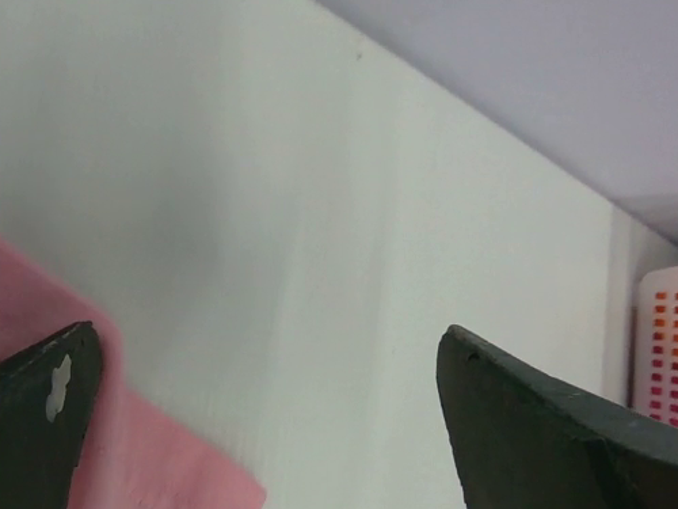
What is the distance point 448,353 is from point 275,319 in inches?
2.85

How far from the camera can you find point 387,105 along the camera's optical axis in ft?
0.802

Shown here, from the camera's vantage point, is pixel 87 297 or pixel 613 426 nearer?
pixel 613 426

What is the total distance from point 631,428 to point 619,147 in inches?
11.44

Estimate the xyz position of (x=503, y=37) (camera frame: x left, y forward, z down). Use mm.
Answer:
(-61, 232, -82)

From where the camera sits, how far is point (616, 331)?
0.475m

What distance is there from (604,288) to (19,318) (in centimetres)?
41.7

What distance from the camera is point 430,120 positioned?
0.882 ft

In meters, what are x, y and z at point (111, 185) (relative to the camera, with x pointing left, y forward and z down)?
(0.061, 0.150, -0.019)

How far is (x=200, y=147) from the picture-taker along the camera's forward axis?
17.2 cm

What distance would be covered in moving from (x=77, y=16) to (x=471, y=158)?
20.3 centimetres

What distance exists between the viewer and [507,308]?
0.331 metres

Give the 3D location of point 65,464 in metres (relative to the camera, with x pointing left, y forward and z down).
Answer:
(0.060, 0.121, 0.047)

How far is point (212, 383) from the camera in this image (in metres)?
0.177

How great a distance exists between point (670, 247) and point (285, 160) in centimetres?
48.9

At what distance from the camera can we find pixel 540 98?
0.286m

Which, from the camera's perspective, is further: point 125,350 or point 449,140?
point 449,140

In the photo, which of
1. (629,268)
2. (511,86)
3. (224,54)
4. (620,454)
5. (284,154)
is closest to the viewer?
(620,454)

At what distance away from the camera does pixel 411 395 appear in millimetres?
261

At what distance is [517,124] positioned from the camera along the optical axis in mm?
321

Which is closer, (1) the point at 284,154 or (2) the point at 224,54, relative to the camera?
(2) the point at 224,54

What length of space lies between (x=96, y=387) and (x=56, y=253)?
3.7cm

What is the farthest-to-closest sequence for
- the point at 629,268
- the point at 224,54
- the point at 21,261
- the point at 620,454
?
the point at 629,268, the point at 224,54, the point at 21,261, the point at 620,454
